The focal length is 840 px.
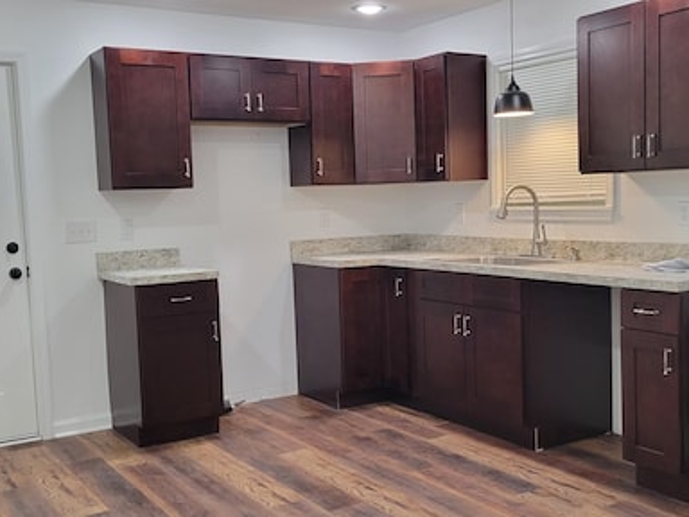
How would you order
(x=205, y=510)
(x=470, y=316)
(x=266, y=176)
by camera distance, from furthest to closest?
(x=266, y=176), (x=470, y=316), (x=205, y=510)

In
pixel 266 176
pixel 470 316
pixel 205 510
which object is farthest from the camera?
pixel 266 176

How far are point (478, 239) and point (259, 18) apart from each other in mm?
1826

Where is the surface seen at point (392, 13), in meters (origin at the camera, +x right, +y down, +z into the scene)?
(0.28, -1.43, 4.91)

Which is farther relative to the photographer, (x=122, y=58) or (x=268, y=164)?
(x=268, y=164)

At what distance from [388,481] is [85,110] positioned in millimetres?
2482

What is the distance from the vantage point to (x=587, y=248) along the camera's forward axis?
14.1ft

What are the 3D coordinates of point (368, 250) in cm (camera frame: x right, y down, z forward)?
(16, -5, 543)

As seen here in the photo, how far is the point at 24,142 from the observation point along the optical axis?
14.2ft

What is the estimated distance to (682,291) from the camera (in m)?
3.13

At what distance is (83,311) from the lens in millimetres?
4541

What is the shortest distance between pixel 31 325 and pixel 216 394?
1014 millimetres

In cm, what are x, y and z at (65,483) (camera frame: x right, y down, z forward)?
(-122, 99, 376)

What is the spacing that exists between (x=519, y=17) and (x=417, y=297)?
1628 millimetres

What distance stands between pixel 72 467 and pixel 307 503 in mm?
1255

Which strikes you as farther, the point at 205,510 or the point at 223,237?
the point at 223,237

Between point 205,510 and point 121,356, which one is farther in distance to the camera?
point 121,356

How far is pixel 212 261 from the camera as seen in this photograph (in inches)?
194

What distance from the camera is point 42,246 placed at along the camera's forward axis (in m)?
4.40

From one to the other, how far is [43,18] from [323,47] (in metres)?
1.64

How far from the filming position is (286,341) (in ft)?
17.2

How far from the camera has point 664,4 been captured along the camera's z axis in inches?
133

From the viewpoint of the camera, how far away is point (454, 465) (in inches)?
149
